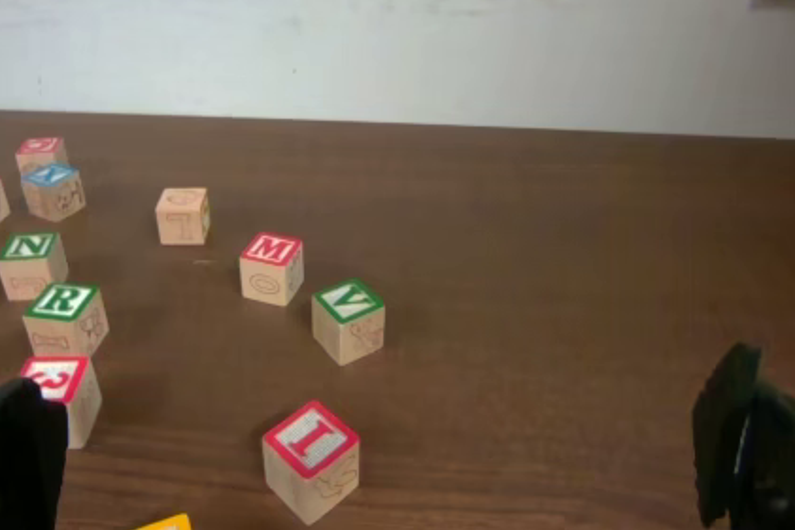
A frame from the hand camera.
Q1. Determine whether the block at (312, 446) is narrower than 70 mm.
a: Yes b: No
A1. a

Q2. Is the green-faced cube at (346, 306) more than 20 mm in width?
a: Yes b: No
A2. a

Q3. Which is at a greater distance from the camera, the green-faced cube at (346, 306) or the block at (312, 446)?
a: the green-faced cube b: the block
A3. a

